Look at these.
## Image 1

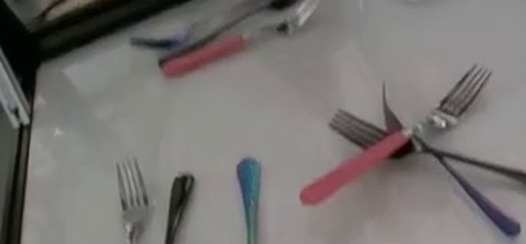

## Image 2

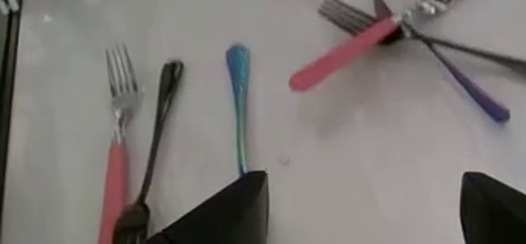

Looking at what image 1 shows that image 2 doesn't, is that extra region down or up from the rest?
up
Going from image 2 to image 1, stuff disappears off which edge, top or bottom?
bottom
